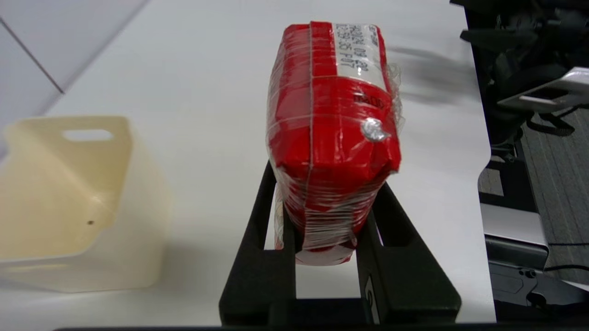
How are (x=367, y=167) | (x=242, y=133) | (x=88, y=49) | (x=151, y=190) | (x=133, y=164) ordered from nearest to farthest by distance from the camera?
(x=367, y=167) < (x=133, y=164) < (x=151, y=190) < (x=242, y=133) < (x=88, y=49)

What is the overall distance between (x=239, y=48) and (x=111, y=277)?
393 mm

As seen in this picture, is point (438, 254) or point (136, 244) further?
point (438, 254)

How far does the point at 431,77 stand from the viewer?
0.46 m

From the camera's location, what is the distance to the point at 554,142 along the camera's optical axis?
1232 mm

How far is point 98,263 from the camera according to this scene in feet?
0.68

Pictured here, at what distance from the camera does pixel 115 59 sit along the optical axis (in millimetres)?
477

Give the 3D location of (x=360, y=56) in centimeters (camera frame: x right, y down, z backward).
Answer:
(1.5, -2.8, -7.3)

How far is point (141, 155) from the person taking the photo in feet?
0.85

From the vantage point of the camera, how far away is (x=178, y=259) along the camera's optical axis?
30.4 centimetres

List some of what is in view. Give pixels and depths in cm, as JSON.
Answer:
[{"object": "cream bin", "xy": [68, 202], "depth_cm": 30.3}, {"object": "milk", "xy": [332, 124], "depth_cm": 6.2}, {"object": "white table", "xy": [206, 68], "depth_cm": 46.8}]

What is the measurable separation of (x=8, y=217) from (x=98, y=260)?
4.38 inches

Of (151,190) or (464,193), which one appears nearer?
(151,190)

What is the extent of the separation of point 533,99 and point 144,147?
1.383 ft

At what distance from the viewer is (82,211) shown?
320 millimetres

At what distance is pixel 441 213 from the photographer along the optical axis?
0.34 m

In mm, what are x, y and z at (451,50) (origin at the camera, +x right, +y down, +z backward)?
(260, -202, -501)

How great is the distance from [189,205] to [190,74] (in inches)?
9.00
